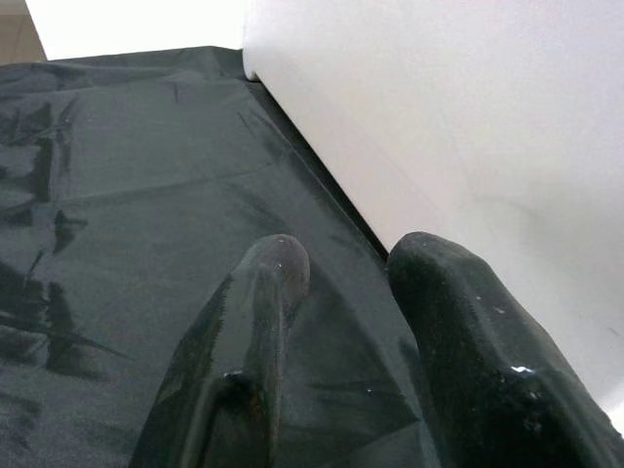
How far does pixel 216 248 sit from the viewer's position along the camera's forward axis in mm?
256

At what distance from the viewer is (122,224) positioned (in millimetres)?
264

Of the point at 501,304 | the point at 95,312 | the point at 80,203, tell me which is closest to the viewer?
the point at 501,304

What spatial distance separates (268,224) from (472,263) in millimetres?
214

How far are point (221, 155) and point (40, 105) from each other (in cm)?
19.5

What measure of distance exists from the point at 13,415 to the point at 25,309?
0.06 meters

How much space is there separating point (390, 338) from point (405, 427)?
4.7 centimetres

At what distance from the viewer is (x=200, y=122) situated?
1.262 feet

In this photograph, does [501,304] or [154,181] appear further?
[154,181]

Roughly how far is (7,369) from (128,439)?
7.1cm

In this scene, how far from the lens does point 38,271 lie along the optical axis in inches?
8.96

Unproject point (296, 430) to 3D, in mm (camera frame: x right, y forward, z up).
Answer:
(-8, 173, -86)

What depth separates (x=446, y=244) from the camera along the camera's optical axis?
0.09 metres

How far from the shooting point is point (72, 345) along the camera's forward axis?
0.19 metres

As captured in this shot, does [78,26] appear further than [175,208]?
Yes

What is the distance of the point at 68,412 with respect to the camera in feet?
0.56

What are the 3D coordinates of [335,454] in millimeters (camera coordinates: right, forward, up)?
(9, 166, -93)

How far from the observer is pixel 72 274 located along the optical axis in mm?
229

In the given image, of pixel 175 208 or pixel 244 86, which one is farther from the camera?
pixel 244 86

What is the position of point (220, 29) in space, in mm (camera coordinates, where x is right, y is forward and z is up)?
(-126, 519, 274)

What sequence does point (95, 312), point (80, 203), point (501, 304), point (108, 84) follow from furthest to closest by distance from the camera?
point (108, 84) > point (80, 203) > point (95, 312) > point (501, 304)

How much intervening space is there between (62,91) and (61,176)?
0.17 metres

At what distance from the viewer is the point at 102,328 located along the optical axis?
0.20m
